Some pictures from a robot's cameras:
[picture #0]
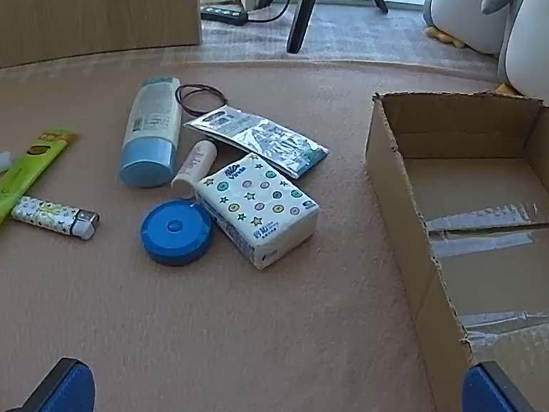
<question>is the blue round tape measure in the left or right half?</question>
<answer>Left</answer>
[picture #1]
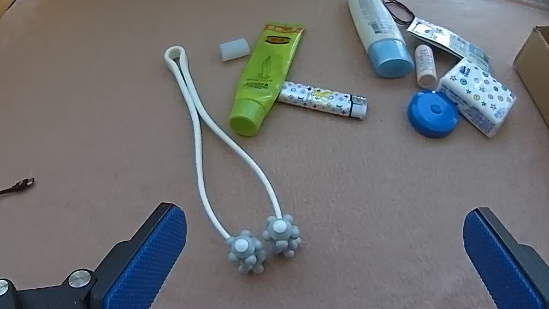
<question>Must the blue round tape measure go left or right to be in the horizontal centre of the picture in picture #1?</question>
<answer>Left</answer>
